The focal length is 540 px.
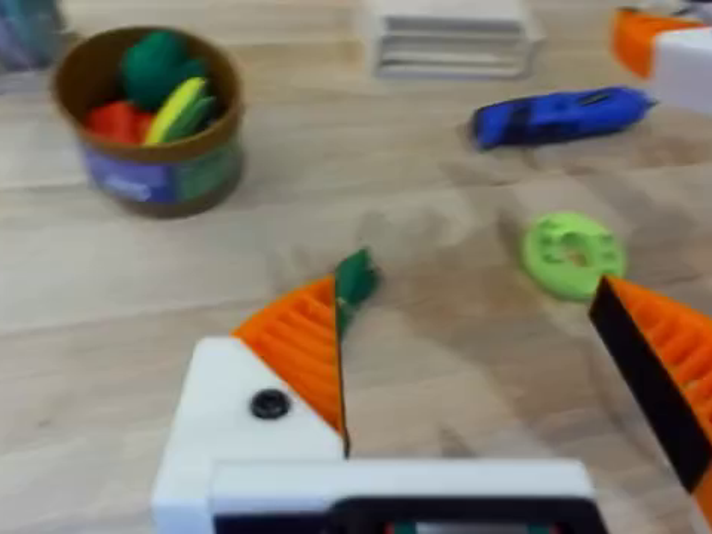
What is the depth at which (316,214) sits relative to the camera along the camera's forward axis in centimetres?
48.9

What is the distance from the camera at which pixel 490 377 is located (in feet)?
1.415

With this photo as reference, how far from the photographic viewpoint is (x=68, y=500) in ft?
1.128

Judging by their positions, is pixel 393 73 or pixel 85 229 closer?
pixel 85 229

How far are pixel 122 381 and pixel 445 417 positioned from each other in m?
0.240

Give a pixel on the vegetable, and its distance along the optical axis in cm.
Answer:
(353, 279), 42.9 cm

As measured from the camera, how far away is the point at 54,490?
34.5 cm

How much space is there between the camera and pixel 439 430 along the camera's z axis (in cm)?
40.3

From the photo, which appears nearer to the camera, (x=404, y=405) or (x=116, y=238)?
(x=404, y=405)

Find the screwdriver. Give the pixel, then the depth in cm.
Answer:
[562,114], 55.7 cm

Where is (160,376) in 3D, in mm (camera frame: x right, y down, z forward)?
(-143, 80, 392)

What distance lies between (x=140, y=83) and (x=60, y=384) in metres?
0.233

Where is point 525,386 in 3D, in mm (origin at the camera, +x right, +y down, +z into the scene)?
(135, 95, 432)

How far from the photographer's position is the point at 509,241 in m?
0.506

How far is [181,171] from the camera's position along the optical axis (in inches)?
15.98

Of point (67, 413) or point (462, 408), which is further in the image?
point (462, 408)

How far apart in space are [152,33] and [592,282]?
41.7cm

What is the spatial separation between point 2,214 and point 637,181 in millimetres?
604

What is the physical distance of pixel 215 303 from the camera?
1.403 ft
